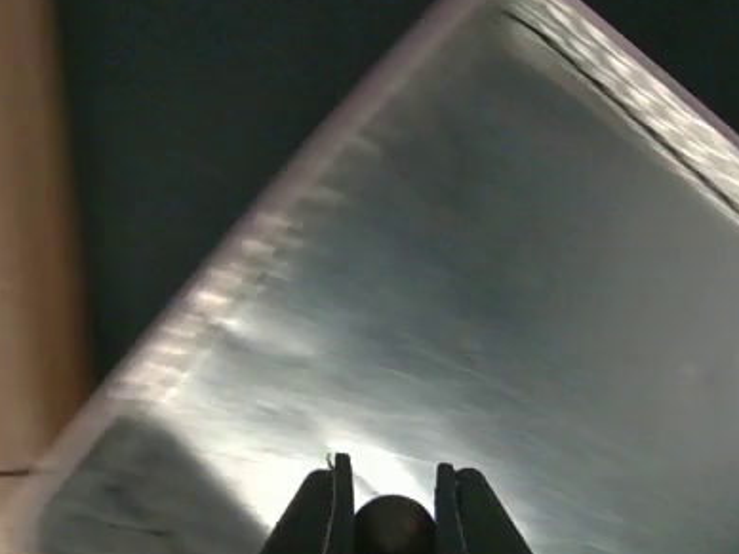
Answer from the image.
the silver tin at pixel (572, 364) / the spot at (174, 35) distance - 0.138 m
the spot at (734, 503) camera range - 0.197 m
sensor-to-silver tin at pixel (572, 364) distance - 0.198 m
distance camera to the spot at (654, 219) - 0.190 m
